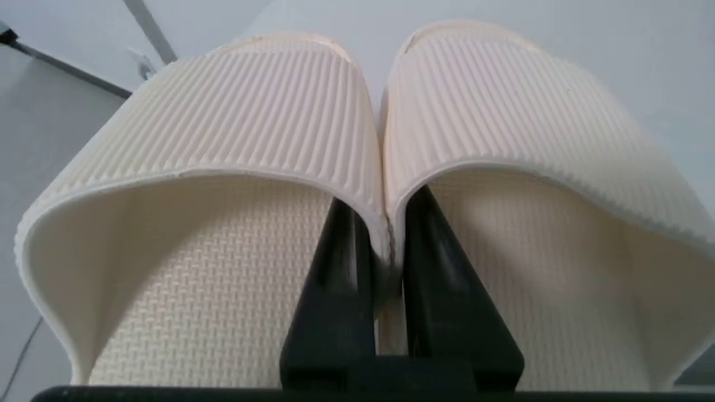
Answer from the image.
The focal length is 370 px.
Where along the depth axis is pixel [546, 40], counting from the camera? (Unit: cm) Just the number. 36.9
